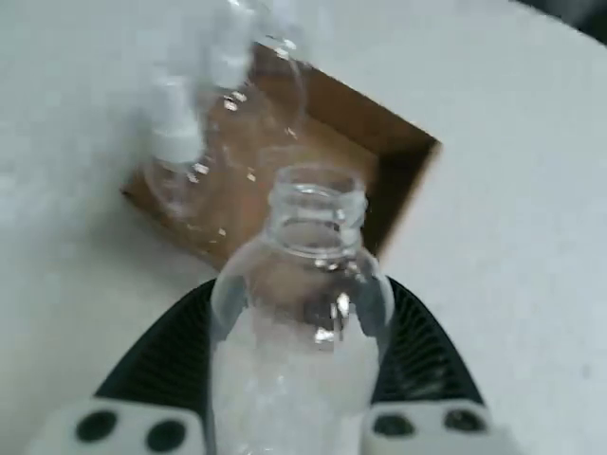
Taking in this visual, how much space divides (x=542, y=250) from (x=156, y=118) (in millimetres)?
301

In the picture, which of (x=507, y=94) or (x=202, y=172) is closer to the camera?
(x=202, y=172)

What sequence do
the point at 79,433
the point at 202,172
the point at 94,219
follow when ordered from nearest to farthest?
the point at 79,433
the point at 202,172
the point at 94,219

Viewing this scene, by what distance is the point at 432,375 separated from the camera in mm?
90

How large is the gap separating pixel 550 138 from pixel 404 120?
0.165 metres

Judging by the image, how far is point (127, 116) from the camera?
342 mm

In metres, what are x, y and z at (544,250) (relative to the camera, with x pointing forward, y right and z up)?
(0.340, 0.184, -0.018)

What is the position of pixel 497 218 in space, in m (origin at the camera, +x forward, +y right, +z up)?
(0.346, 0.149, 0.008)

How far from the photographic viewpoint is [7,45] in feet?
1.151

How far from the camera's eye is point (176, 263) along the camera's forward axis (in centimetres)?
30.5

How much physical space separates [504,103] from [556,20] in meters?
0.134

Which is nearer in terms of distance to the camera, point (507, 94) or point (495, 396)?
point (495, 396)

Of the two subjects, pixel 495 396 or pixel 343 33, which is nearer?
pixel 495 396

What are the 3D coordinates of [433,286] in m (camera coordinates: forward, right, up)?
(0.320, 0.091, -0.044)

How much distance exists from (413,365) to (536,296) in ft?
0.906

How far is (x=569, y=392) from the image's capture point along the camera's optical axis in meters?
0.301

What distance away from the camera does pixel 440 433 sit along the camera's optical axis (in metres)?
0.073

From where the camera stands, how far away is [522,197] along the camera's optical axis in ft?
1.166

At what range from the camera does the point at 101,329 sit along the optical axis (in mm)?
284

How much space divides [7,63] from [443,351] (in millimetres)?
406

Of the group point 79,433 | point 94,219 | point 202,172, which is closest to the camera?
point 79,433

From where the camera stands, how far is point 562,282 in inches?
13.06
